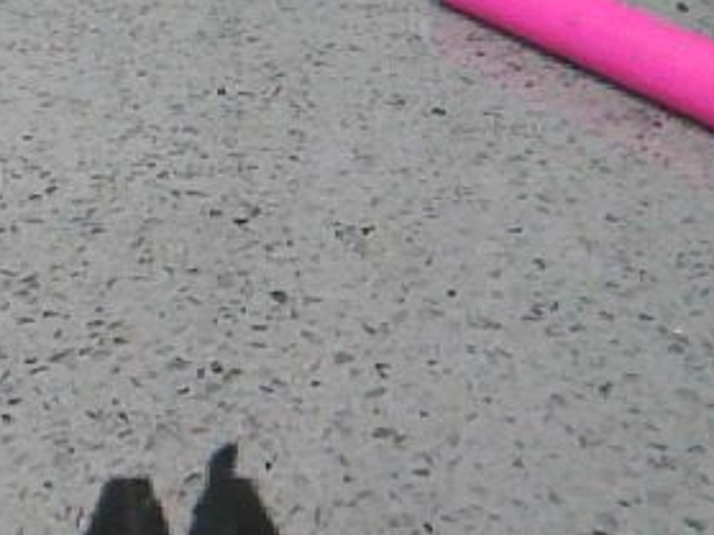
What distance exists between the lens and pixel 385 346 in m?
0.208

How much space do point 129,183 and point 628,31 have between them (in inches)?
4.46

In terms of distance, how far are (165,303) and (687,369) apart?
84 millimetres

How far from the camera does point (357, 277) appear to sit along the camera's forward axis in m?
0.222

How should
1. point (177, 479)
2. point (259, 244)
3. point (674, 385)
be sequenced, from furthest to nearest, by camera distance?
point (259, 244), point (674, 385), point (177, 479)

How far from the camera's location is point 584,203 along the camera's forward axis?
0.812ft

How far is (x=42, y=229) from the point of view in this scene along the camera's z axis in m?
0.225

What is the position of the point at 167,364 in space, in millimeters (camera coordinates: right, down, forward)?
(-30, 16, 200)

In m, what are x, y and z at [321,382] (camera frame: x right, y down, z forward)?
(-0.006, 0.018, 0.200)

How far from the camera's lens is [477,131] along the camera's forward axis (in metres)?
0.266

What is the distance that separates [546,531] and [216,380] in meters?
0.054

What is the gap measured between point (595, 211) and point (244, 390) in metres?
0.084

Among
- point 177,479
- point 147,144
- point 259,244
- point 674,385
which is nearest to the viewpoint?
point 177,479

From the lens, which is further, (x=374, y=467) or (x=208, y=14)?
(x=208, y=14)

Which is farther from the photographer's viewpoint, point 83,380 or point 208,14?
point 208,14

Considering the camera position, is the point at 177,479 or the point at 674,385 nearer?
the point at 177,479

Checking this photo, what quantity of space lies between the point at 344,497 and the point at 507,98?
124mm

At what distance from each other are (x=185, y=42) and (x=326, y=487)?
0.455 ft

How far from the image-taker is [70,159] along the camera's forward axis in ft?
0.800

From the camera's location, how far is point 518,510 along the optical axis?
0.601ft

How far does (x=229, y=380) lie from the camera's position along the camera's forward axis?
0.198 metres

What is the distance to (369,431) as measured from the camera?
192 mm

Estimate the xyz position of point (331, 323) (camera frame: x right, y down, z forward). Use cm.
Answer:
(-0.4, 0.9, 21.1)
